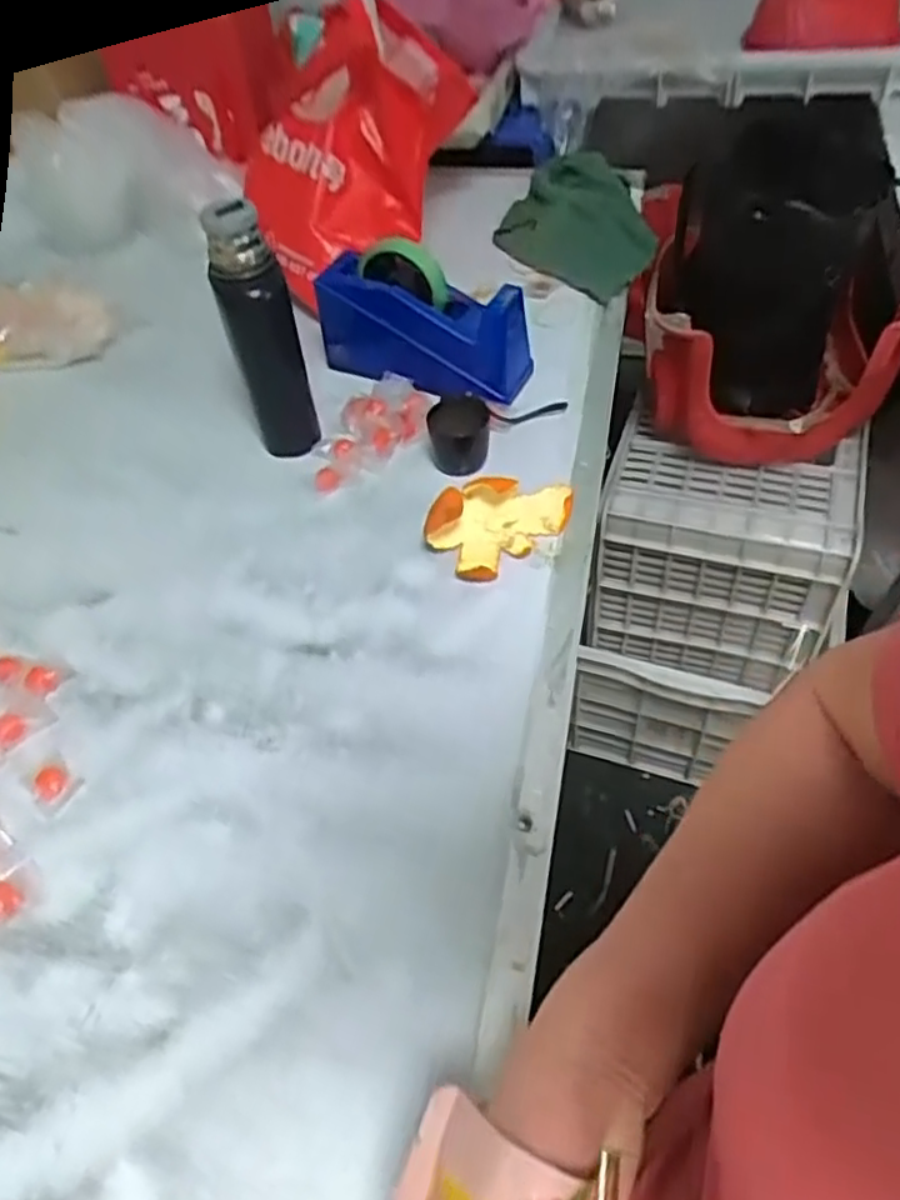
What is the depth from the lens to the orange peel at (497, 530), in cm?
63.3
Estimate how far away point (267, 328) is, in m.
0.643
